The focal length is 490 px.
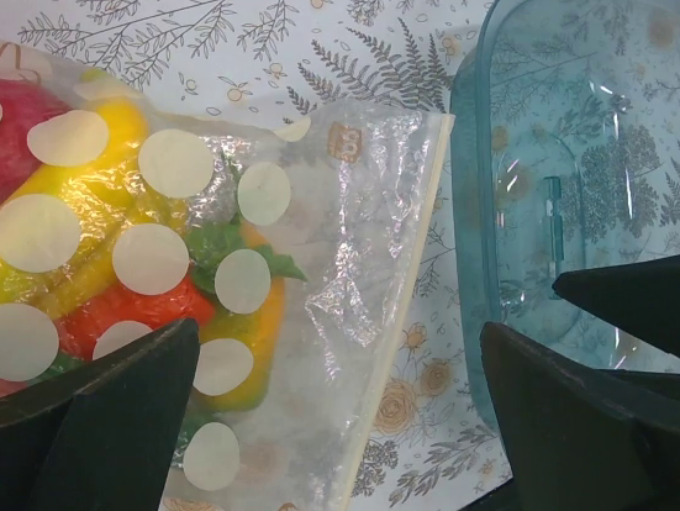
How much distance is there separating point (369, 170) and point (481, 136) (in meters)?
0.082

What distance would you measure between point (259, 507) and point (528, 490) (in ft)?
0.515

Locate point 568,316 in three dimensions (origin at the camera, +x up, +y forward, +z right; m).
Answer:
(-0.054, 0.424, 0.202)

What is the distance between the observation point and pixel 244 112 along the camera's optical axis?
1.023ft

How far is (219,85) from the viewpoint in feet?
1.001

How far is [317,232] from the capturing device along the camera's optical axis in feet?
0.810

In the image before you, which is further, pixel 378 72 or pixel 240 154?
pixel 378 72

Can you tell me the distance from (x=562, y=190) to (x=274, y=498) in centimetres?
34.1

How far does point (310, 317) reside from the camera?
0.253 metres

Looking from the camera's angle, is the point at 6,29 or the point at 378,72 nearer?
the point at 6,29

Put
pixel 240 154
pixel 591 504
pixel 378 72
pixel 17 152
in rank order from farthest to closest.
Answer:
1. pixel 378 72
2. pixel 240 154
3. pixel 17 152
4. pixel 591 504

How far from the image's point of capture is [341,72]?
338 millimetres

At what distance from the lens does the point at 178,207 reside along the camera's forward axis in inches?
7.95

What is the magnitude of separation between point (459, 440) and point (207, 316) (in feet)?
0.848

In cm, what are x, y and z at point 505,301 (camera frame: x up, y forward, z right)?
(-3.8, 39.6, 13.6)

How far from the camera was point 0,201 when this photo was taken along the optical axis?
17.7 cm

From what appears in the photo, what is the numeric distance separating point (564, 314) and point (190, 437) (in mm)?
341

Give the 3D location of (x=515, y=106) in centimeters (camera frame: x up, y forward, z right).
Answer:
(12.2, 39.9, 14.4)

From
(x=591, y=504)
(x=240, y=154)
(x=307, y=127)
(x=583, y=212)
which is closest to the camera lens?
(x=591, y=504)

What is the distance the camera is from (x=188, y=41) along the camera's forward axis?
0.977 feet

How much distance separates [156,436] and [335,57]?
286 mm

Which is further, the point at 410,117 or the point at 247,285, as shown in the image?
the point at 410,117

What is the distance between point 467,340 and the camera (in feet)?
1.212
